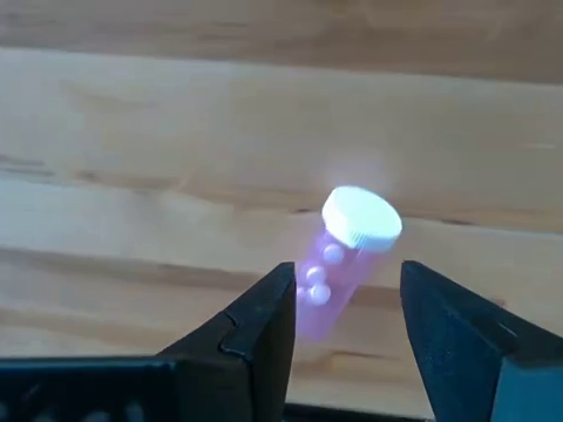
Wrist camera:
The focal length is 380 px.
From where the picture was taken, the point at (x=443, y=117) is about 4.8 in away.
Straight-line distance, the point at (x=38, y=279) to the magenta bottle near (x=339, y=264): 5.9 in.
Of the pair the magenta bottle near (x=339, y=264) and the point at (x=465, y=122), the one farther out is the magenta bottle near (x=339, y=264).
